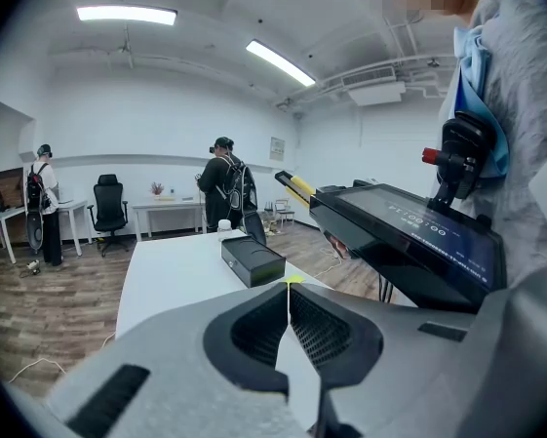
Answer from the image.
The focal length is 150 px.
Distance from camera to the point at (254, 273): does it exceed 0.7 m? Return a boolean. False
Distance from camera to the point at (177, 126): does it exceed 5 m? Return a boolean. False
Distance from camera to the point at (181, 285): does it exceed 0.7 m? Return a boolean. False
